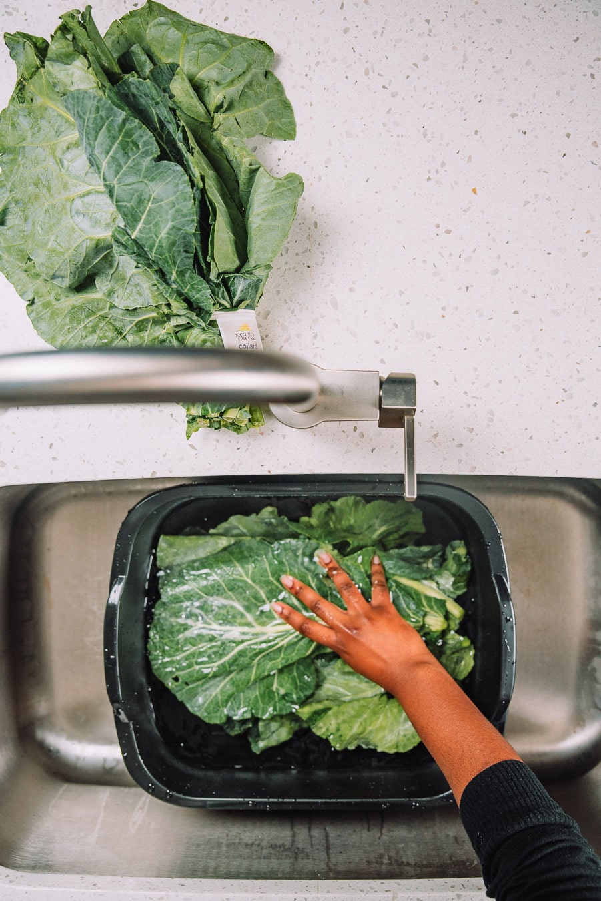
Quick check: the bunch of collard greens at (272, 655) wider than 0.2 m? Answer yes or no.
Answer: Yes
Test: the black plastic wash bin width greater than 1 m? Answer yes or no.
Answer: No
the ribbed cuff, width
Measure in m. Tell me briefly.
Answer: Probably around 0.076 m.
